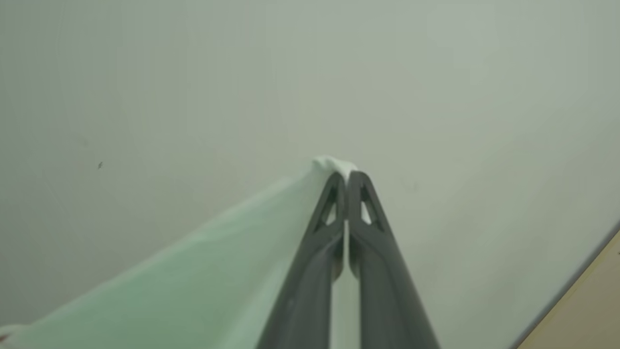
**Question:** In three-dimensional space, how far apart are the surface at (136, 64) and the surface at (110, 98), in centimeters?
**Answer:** 5.3 centimeters or so.

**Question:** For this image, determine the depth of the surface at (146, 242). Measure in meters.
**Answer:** Depth: 0.484 meters.

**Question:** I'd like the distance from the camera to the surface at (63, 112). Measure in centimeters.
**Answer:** That's 39.7 centimeters.

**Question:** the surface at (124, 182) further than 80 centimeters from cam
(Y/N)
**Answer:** N.

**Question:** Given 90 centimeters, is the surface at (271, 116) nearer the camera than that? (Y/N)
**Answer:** Y.

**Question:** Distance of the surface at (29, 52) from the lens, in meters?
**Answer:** The surface at (29, 52) sits about 0.364 meters away.

